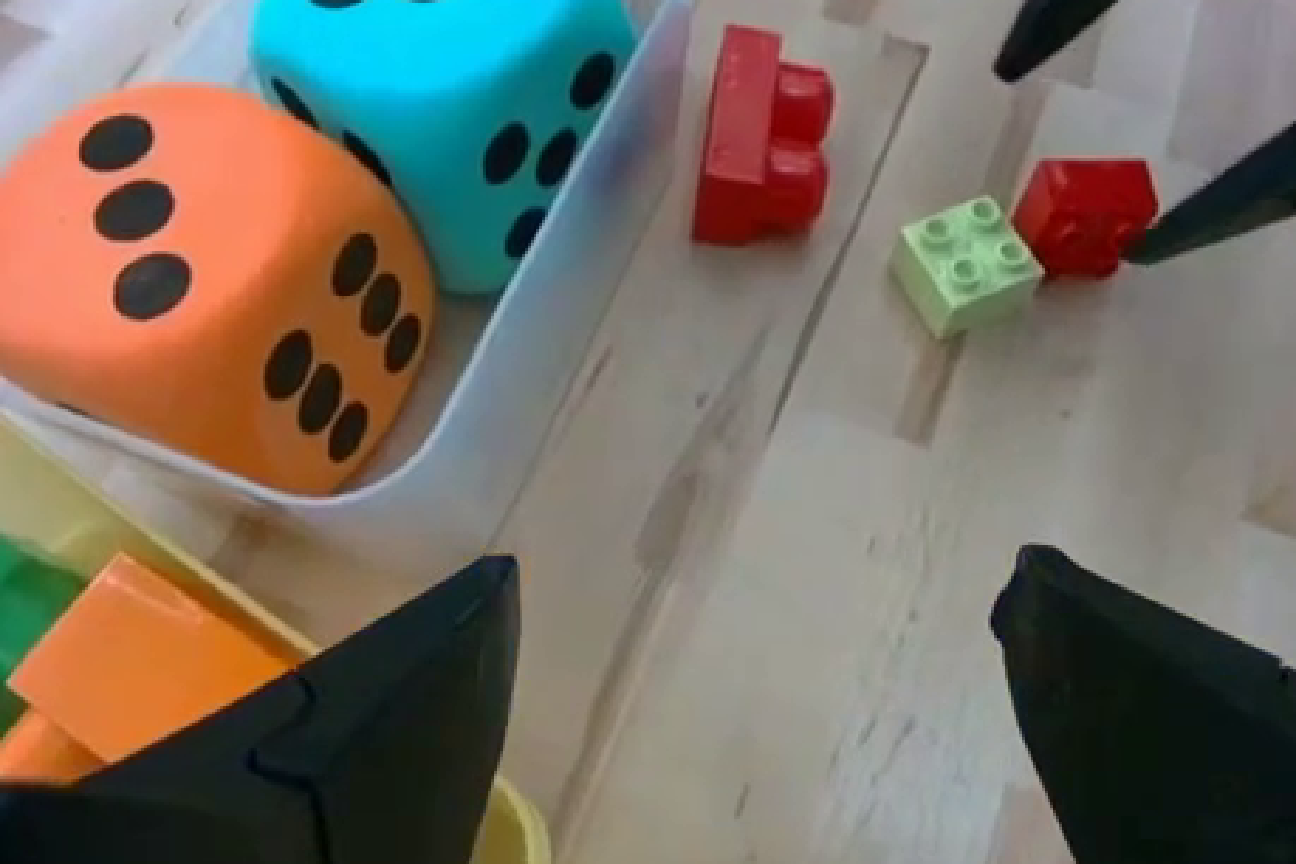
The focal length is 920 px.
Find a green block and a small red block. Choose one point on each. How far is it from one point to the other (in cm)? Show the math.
Green block: pixel (964, 264), depth: about 26.8 cm
Small red block: pixel (1082, 218), depth: about 26.4 cm
Offset in the image plane: about 3.6 cm
Depth offset = 26.8 - 26.4 = 0.4 cm
Total distance = sqrt(offset in the image plane^2 + depth offset^2) = sqrt(3.6^2 + 0.4^2) = 3.6 cm
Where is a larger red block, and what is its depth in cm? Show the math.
Position in the image: (763, 176)
Edge pixels: (708, 132), (817, 147)
Size in pixels = sqrt((817 - 708)^2 + (147 - 132)^2) = 110 px
Actual size: about 3.5 cm
Distance from the camera = focal length * actual size / size in pixels = 920 * 3.5 / 110 = 29.3 cm
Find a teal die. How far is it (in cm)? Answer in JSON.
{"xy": [444, 29], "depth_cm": 22.2}
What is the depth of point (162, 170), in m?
0.20
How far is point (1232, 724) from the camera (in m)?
0.07
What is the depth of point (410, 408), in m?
0.27
